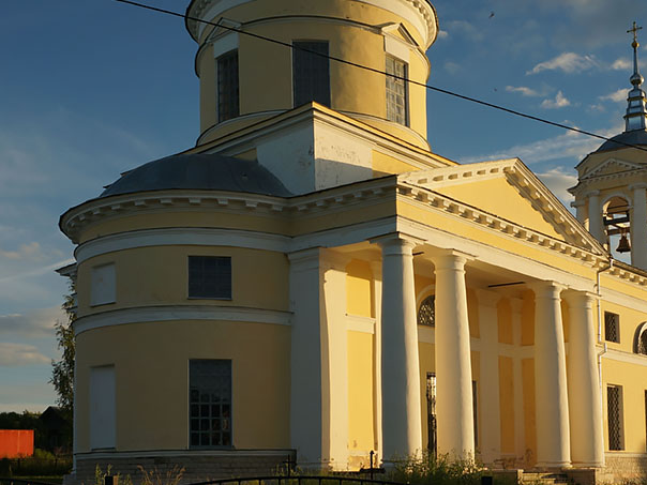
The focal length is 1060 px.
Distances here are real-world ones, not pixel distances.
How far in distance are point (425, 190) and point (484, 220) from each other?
239cm

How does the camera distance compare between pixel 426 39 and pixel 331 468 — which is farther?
pixel 426 39

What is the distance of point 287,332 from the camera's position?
21396 mm

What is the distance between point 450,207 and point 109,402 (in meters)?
7.79

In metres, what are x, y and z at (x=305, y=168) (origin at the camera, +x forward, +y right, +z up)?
(22.23, -0.37, 1.55)

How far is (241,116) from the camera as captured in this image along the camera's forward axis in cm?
2519

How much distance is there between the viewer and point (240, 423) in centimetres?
2070

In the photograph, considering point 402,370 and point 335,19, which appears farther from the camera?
point 335,19

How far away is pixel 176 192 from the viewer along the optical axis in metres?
20.7

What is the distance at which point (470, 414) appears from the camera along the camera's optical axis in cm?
2108

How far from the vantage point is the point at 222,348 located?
20.8m

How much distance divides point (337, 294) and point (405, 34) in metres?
8.51

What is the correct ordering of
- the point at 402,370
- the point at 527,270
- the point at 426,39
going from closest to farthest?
1. the point at 402,370
2. the point at 527,270
3. the point at 426,39

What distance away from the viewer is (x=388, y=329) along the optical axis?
2016 cm

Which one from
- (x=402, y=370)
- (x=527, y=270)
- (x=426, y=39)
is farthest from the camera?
(x=426, y=39)

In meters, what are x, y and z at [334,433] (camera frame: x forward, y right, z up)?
(20.63, 0.22, -3.68)

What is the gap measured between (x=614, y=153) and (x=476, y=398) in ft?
42.7

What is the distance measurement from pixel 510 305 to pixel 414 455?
8.92 metres

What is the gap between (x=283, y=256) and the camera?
21.6m

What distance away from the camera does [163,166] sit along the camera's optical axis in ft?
73.6

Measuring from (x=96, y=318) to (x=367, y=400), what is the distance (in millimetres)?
5737

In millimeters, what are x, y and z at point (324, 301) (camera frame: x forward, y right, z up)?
(20943, 15, -1158)
